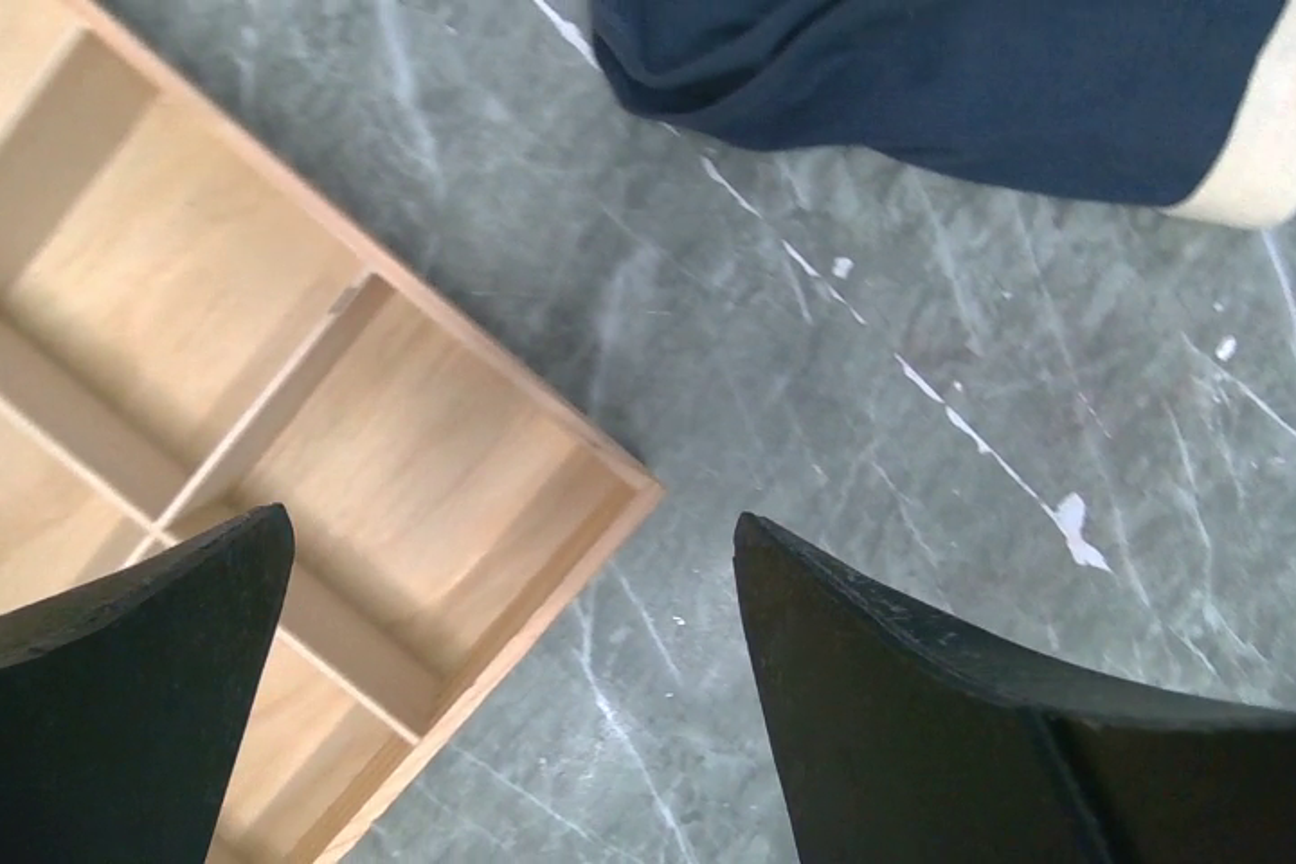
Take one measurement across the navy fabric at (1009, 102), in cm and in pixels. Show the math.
True size ~ 19.4 cm
Endpoints: (621, 102), (1239, 102)
Apparent size = 1239 - 621 = 618 px
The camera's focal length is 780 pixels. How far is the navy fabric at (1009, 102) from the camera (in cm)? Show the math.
Distance = focal length * true size / apparent size = 780 * 19.4 / 618 = 24.5 cm
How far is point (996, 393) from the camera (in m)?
0.282
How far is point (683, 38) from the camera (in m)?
0.261
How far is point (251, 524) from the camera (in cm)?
13.1
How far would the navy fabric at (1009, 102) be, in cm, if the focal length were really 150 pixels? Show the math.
Distance = focal length * true size / apparent size = 150 * 19.4 / 618 = 4.7 cm
